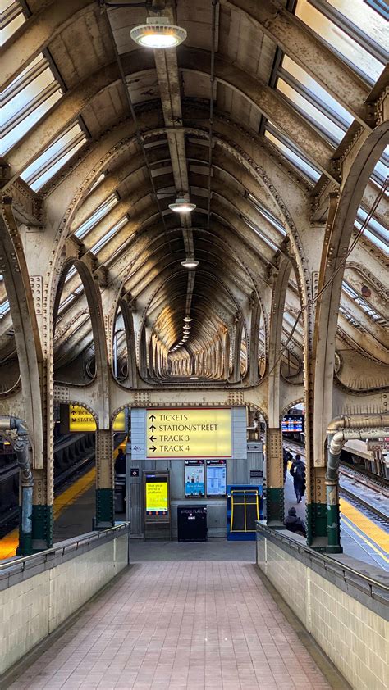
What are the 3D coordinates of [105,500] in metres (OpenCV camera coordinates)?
(-3.16, 5.52, 28.83)

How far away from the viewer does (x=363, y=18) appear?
11.5m

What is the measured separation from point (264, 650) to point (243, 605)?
15.4 ft

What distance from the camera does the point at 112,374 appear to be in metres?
29.3

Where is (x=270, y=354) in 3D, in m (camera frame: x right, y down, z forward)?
(2.77, 0.34, 29.61)

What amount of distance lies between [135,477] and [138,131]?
1680cm

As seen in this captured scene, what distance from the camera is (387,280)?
67.2 feet

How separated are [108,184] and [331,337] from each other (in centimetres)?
747

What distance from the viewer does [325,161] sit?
1541 centimetres

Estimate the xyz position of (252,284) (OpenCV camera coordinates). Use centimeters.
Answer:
(227, -236, 3183)

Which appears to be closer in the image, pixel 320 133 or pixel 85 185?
pixel 320 133

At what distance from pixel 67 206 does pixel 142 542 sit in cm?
1777

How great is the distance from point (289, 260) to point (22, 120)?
892 cm

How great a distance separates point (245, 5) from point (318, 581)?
9.71 metres

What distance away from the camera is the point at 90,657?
1285 cm

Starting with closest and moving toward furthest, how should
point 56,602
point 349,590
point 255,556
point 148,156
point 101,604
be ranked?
point 349,590
point 56,602
point 101,604
point 148,156
point 255,556

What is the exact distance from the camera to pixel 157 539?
33250 millimetres

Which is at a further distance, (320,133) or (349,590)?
(320,133)

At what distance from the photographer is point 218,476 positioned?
33.4m

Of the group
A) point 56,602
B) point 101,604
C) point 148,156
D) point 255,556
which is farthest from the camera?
point 255,556

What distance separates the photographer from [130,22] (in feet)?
51.5

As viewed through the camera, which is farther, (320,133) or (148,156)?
(148,156)

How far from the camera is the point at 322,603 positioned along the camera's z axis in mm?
12969
